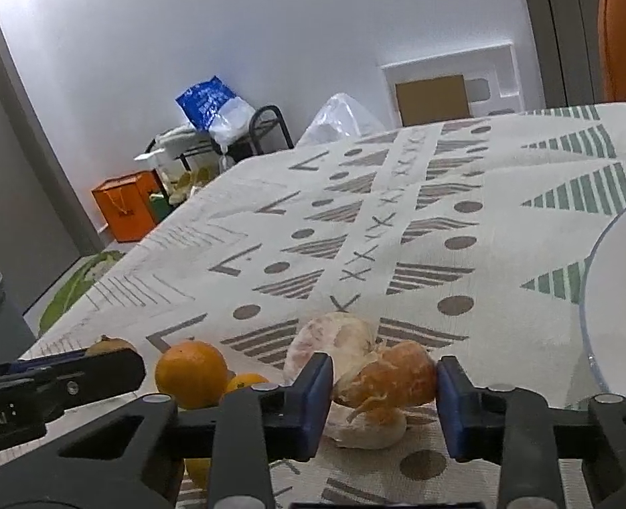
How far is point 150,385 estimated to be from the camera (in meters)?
0.29

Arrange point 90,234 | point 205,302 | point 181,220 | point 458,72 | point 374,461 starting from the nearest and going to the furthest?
point 374,461
point 205,302
point 181,220
point 458,72
point 90,234

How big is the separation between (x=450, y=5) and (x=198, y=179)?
4.186 ft

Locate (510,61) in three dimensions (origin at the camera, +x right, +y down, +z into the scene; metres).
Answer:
(0.628, -0.633, 1.456)

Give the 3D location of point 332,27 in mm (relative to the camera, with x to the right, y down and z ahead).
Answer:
(51, -815, 1679)

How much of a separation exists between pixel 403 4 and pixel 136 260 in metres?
1.43

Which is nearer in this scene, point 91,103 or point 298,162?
point 298,162

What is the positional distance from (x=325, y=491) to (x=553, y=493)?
0.15 metres

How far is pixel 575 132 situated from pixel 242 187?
0.33m

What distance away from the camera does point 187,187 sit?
218.8 centimetres

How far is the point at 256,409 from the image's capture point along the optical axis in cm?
9.0

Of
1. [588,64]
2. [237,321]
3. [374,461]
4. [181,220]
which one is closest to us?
[374,461]

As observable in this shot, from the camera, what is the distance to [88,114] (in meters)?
2.46

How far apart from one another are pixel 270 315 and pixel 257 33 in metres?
1.77

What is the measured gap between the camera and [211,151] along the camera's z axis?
207.2 centimetres

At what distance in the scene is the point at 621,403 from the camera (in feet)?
0.26

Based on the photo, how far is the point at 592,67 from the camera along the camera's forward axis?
135.4 cm

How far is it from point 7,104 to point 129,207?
967 mm

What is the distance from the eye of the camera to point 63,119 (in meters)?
2.56

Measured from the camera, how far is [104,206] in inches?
103.00

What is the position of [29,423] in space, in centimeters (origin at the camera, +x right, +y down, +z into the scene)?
(-9.3, 5.3, 13.5)

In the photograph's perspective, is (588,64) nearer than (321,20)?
Yes

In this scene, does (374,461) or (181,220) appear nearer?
(374,461)
